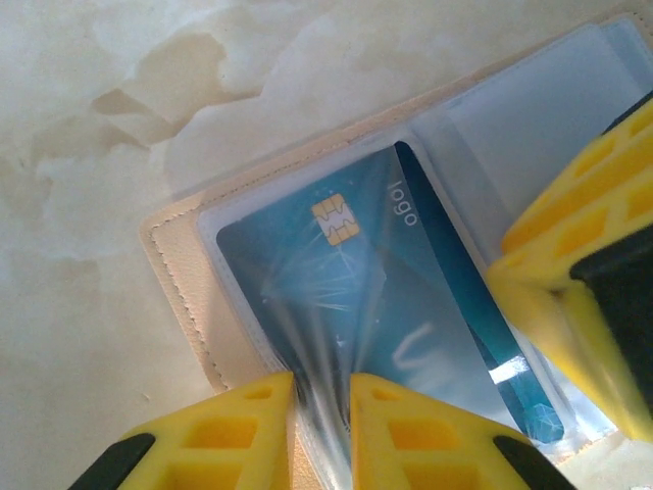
Best lateral move for the gripper to line up with the tan folding card holder located at x=228, y=354: left.
In this photo, the way the tan folding card holder located at x=228, y=354 must go, left or right, to reach the bright blue credit card located at x=357, y=276 is right.
For the bright blue credit card located at x=357, y=276 versus the tan folding card holder located at x=228, y=354 in the camera frame, the vertical direction is up.
